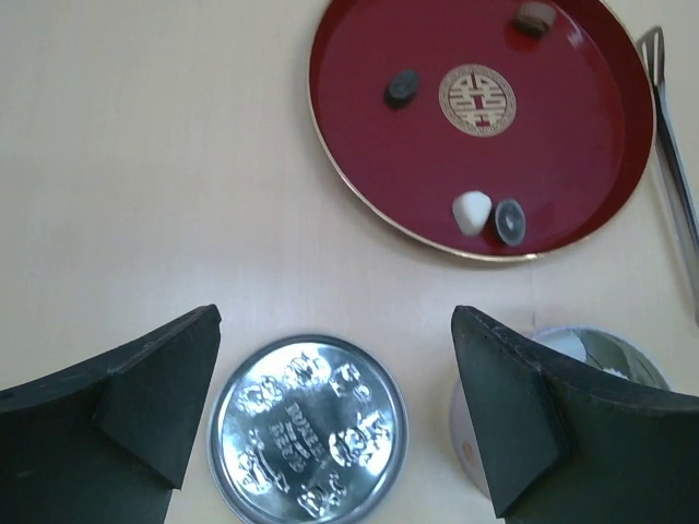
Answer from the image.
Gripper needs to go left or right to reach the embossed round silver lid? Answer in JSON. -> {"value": "left"}
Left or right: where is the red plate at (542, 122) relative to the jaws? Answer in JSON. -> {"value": "right"}
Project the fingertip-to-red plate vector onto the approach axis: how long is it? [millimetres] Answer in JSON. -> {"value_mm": 255}
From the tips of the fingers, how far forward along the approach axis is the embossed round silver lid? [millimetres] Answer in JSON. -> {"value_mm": 21}
